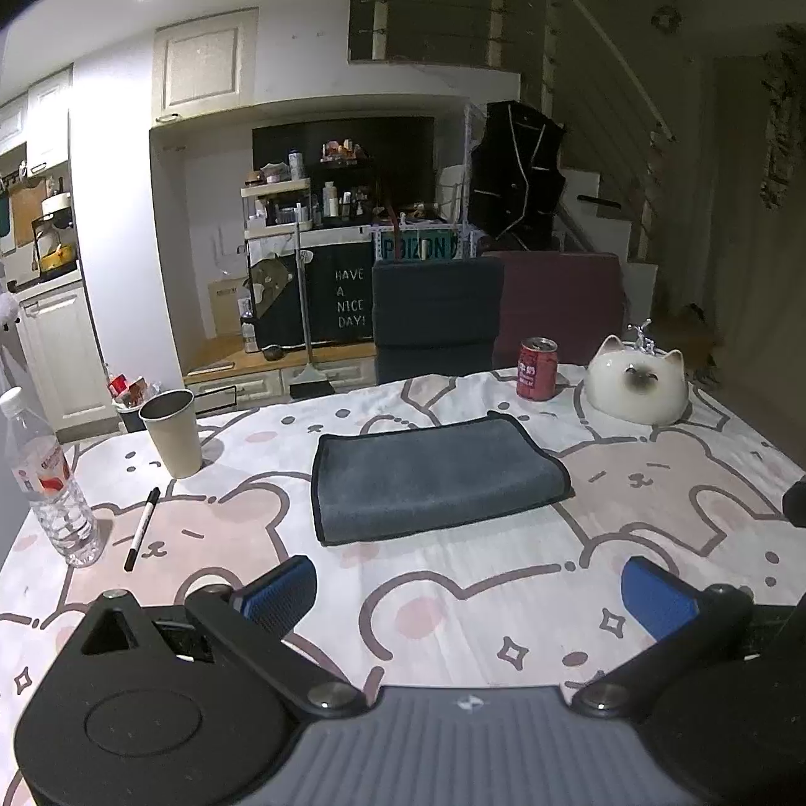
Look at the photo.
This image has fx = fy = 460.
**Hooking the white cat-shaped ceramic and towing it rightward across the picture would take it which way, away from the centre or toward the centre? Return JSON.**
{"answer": "away from the centre"}

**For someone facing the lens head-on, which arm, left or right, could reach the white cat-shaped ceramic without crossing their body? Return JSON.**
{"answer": "left"}

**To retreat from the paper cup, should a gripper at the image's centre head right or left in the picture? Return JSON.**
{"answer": "right"}

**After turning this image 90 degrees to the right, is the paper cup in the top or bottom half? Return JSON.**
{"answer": "top"}

